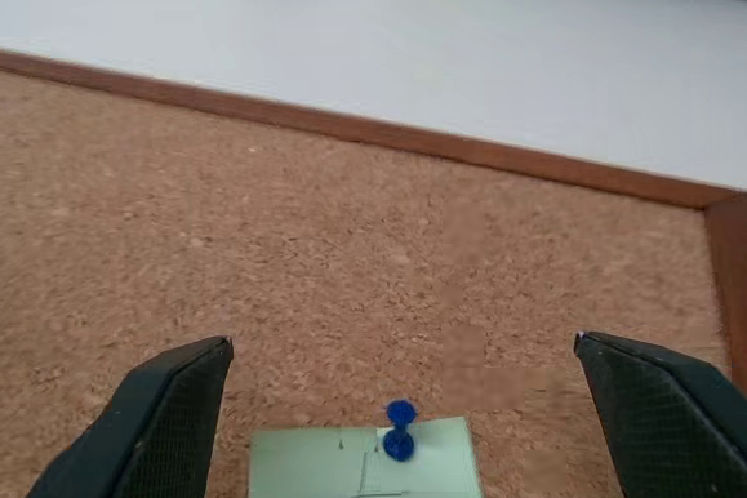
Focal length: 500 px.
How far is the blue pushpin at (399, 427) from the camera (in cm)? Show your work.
Actual size ≈ 1.3 cm
Opposite edges: (398, 461), (401, 400)
Size in the image = √((401 − 398)² + (461 − 400)²) = 61 px
Distance from the camera = focal length × actual size ÷ size in the image = 500 × 1.3 ÷ 61 = 10.7 cm
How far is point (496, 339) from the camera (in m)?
0.136
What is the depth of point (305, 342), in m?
0.135
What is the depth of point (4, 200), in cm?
17.5
